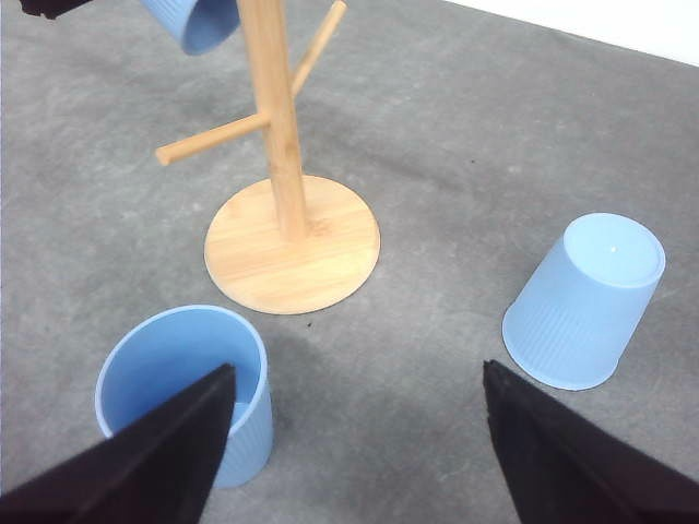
Camera-to-spot at (575, 75) range? Answer: 58.5 cm
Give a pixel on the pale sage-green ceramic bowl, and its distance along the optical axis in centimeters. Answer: This photo doesn't show any pale sage-green ceramic bowl.
